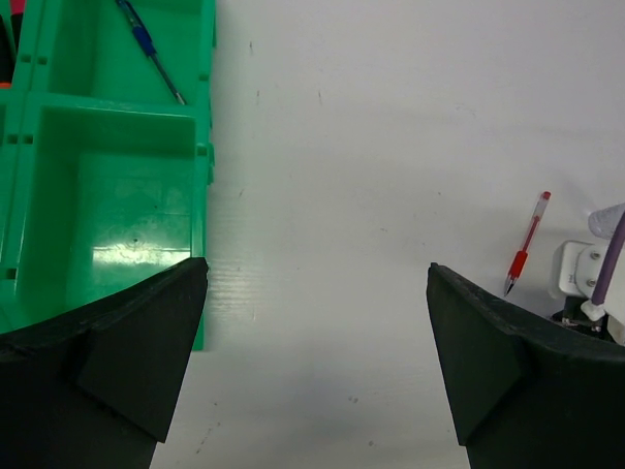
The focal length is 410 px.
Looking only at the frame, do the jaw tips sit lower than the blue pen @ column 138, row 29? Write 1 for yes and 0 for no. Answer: 1
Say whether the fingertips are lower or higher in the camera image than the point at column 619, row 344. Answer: higher
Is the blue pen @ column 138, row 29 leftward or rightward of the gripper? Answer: left
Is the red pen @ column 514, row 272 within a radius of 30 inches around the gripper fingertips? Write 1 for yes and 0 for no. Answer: 1
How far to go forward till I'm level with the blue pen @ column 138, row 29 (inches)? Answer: 11.7 inches
